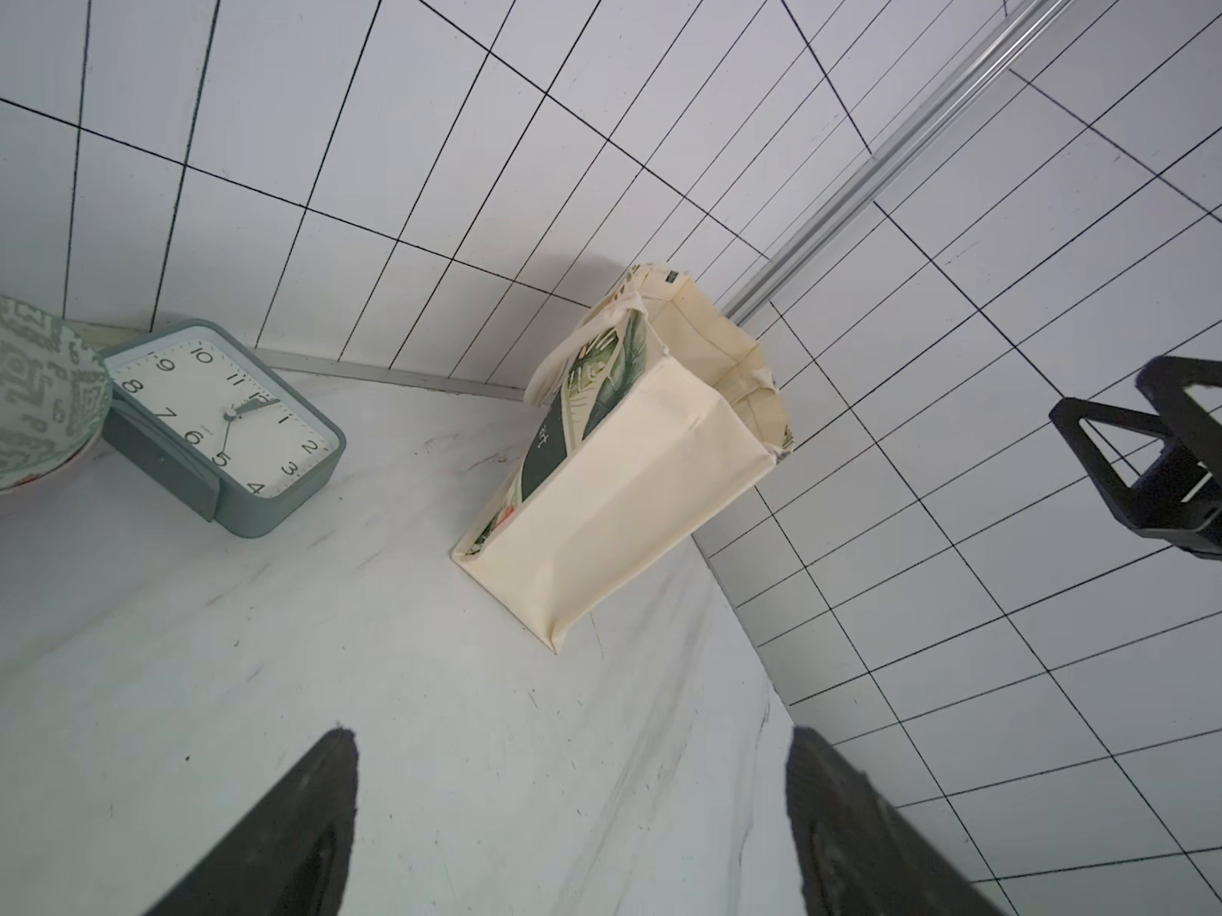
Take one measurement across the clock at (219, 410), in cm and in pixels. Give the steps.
Physical span ≈ 11.0 cm
Edges: (159, 482), (261, 361)
Span in pixels = sqrt((261 - 159)^2 + (482 - 361)^2) = 158 px
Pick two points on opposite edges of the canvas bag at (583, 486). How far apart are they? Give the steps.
Physical span ≈ 36.8 cm
Edges: (484, 587), (740, 329)
Span in pixels = sqrt((740 - 484)^2 + (587 - 329)^2) = 363 px
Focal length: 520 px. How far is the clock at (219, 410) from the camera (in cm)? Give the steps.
Depth = focal length * physical span / span in pixels = 520 * 11.0 / 158 = 36.2 cm
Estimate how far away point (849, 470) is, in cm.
67.8
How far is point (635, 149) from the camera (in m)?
0.498
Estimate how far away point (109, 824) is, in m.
0.251
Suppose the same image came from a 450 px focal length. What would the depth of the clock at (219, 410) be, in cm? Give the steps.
Depth = focal length * physical span / span in pixels = 450 * 11.0 / 158 = 31.3 cm
